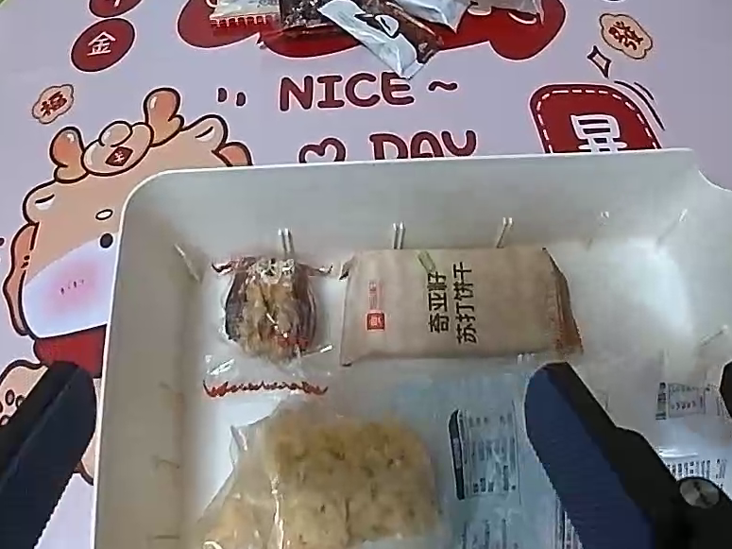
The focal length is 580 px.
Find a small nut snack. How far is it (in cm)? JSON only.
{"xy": [271, 304], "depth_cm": 28.2}
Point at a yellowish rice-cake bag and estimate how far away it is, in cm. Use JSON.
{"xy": [328, 498], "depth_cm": 20.8}
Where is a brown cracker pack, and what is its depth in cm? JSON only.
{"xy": [460, 304], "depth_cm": 29.1}
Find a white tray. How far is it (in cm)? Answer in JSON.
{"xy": [403, 169], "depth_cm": 25.9}
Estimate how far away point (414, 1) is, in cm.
41.2
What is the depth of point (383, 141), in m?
0.37
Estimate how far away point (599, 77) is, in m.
0.39
